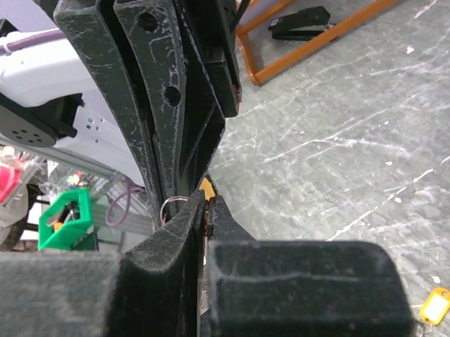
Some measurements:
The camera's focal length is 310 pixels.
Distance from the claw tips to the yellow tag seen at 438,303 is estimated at 39 centimeters.
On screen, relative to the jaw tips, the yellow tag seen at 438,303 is lower.
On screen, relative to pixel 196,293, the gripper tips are higher.
